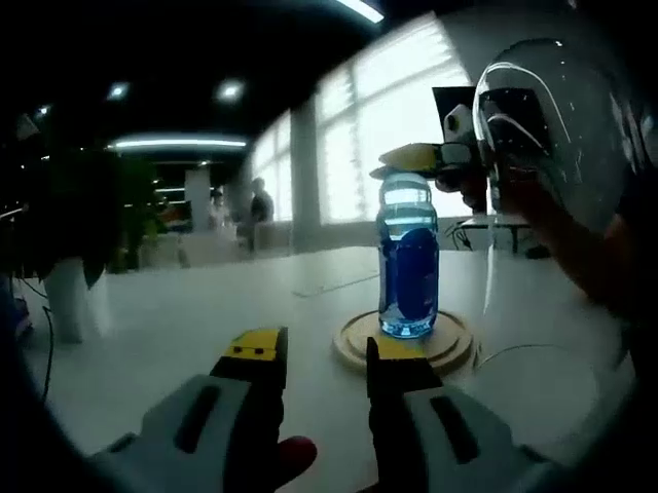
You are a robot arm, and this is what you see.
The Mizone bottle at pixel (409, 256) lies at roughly 208 mm from the camera.
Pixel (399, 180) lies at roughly 209 mm from the camera.
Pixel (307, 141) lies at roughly 2599 mm from the camera.
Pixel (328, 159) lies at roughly 2336 mm from the camera.
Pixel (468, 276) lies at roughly 482 mm from the camera.
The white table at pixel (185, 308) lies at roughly 360 mm from the camera.
